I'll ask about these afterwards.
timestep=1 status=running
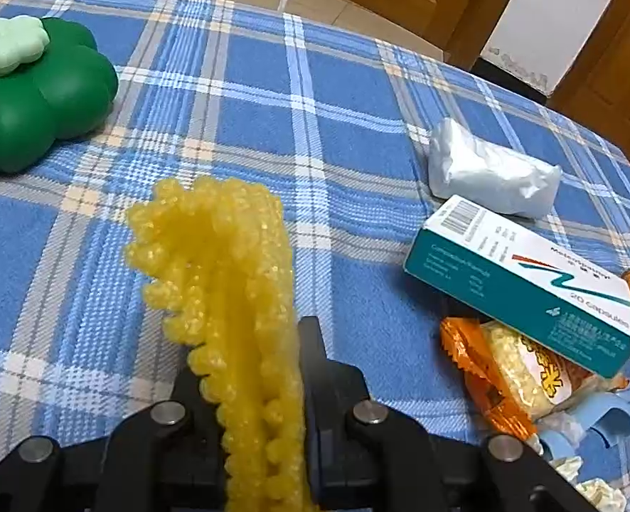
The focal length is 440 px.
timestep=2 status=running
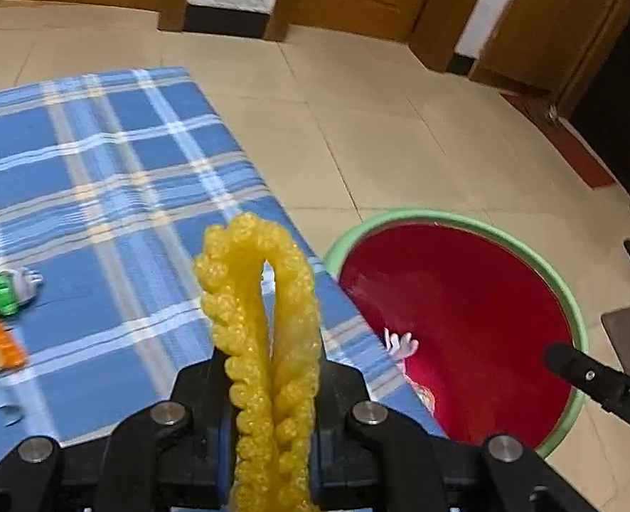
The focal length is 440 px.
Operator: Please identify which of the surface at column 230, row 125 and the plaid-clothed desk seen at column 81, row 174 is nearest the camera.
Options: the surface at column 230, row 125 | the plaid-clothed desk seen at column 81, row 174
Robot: the plaid-clothed desk seen at column 81, row 174
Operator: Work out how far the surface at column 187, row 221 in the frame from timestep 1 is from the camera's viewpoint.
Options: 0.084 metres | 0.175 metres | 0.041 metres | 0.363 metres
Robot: 0.084 metres
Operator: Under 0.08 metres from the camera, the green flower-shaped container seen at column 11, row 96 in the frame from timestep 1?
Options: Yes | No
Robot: No
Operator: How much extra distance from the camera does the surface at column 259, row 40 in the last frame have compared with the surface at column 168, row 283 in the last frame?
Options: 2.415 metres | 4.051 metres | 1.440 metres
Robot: 1.440 metres
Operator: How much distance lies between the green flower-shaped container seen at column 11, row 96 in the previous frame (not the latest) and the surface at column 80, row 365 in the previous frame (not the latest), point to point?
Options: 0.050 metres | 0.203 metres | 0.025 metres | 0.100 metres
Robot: 0.100 metres
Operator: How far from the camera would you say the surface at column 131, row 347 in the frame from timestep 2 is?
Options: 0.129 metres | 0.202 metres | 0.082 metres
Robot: 0.202 metres
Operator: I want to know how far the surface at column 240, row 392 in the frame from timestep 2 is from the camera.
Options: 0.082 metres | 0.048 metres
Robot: 0.082 metres
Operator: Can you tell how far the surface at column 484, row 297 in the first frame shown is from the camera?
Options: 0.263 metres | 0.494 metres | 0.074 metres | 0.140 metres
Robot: 0.140 metres
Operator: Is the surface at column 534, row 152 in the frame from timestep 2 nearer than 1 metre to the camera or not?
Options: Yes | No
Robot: No
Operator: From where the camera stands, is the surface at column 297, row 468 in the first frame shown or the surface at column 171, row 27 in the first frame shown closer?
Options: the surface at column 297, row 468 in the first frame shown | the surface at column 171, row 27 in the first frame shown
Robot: the surface at column 297, row 468 in the first frame shown
